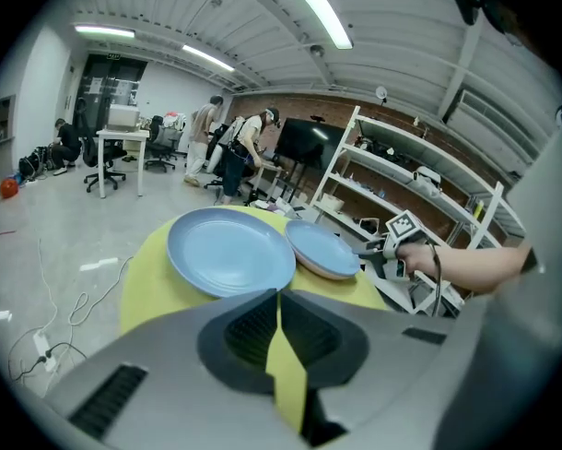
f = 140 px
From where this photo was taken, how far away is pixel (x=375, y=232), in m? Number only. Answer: 1.5
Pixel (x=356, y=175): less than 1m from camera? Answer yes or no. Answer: No.
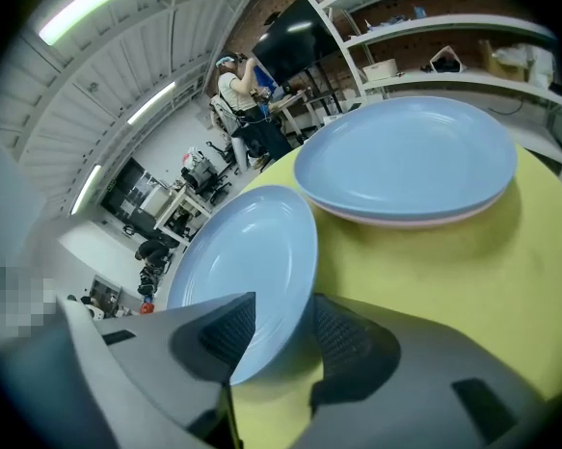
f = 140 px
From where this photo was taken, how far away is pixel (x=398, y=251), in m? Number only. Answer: 0.1
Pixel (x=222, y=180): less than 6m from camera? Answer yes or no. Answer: Yes.
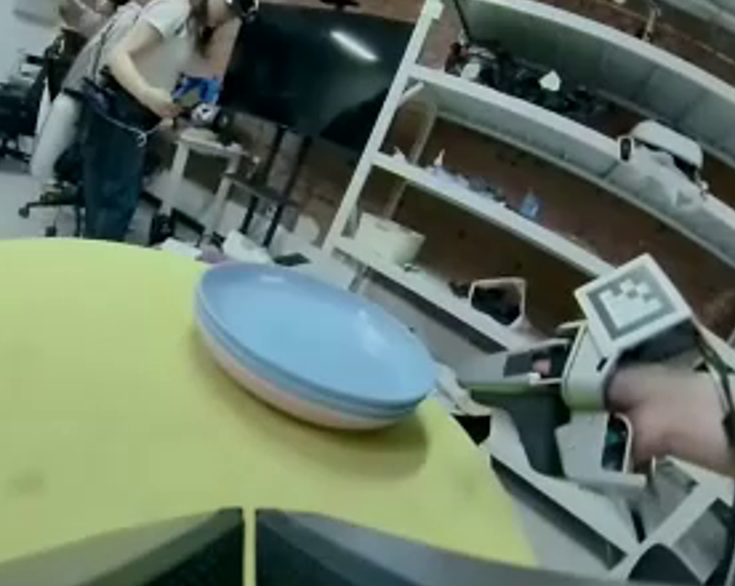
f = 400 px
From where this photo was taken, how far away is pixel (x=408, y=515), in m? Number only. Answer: 0.3
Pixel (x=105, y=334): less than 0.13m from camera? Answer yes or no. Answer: No.
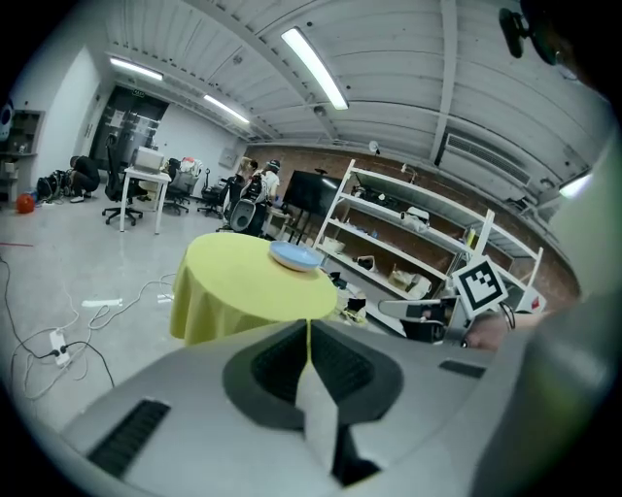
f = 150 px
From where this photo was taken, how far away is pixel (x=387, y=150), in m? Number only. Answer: 2.2
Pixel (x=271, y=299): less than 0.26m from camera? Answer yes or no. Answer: No.
